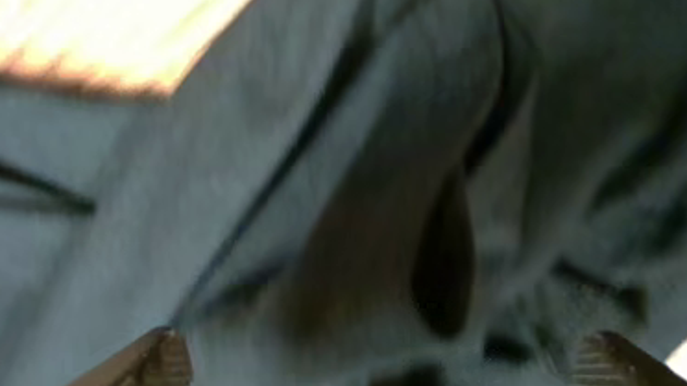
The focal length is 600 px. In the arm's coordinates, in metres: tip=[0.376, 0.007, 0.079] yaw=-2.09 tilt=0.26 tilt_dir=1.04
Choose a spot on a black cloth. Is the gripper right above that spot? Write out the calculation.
Black cloth: at (470, 163)
Where the gripper would land: (452, 165)
Error right in the picture ≈ 0.004 m
Error up in the picture ≈ 0.000 m
Picture right, in the arm's axes = (cos(yaw), sin(yaw)) = (cos(-2.09), sin(-2.09)) = (-0.496, -0.868)
Picture up, in the arm's axes = (-sin(yaw), cos(yaw)) = (0.868, -0.496)
Move = error right × picture right + error up × picture up = 0.004 × (-0.496, -0.868) + 0.000 × (0.868, -0.496) = (-0.002, -0.003) m
Target = tip + move = (0.376, 0.007) + (-0.002, -0.003) = (0.374, 0.004) m
Distance to move = √((-0.002)² + (-0.003)²) = 0.004 m
Lined up (within 0.02 m)? 0.004 < 0.02, so yes
